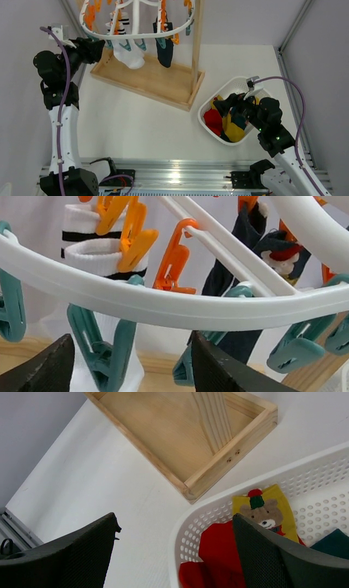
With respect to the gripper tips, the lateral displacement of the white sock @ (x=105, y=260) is two centimetres left.
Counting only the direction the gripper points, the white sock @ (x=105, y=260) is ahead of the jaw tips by eleven centimetres.
